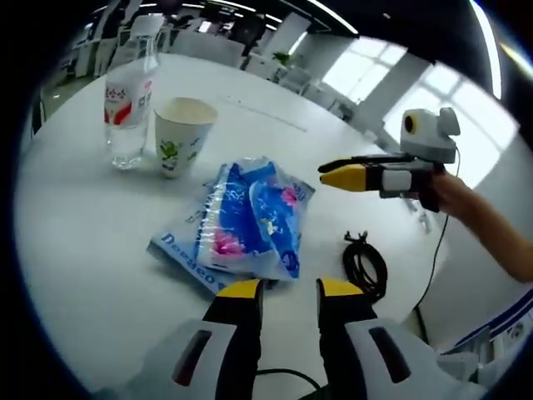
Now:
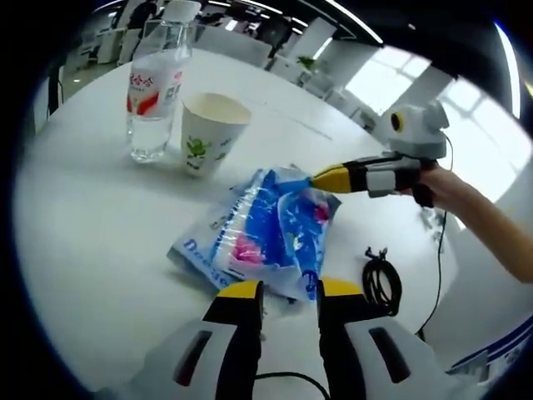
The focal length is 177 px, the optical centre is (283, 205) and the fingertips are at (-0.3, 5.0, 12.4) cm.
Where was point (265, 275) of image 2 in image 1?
[245, 263]
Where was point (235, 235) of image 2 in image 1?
[212, 231]
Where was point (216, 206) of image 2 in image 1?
[191, 202]
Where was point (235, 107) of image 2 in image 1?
[202, 109]
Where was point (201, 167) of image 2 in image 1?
[175, 167]
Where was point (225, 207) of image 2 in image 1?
[199, 203]
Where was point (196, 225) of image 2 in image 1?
[173, 221]
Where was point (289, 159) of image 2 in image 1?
[261, 151]
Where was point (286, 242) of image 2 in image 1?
[260, 228]
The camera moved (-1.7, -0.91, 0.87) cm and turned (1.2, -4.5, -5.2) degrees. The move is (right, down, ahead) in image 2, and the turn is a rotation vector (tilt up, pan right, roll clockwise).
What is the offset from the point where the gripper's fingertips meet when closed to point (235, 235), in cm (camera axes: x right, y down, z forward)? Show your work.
Match in image 1: (212, 231)
Lens distortion: too large to triangulate
Estimated depth: about 15.3 cm
Right of the camera: about -4.3 cm
Down from the camera: about 2.7 cm
Offset = (right, down, depth) - fingertips = (-4.3, 2.7, 15.3) - (-0.3, 5.0, 12.4) = (-4.0, -2.3, 2.9) cm
Between the fingers? no
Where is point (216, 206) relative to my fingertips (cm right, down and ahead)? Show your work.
Match in image 1: (191, 202)
Lens distortion: small
With the camera's turn undone = (191, 202) rotated by (-1.2, 4.5, 5.2) degrees = (208, 198)
Disparity in x = 208 - 216 = -8 px, too small to triangulate
Estimated depth: about 16.6 cm
Right of the camera: about -6.6 cm
Down from the camera: about 0.1 cm
Offset = (right, down, depth) - fingertips = (-6.6, 0.1, 16.6) - (-0.3, 5.0, 12.4) = (-6.3, -4.9, 4.2) cm
Between the fingers? no
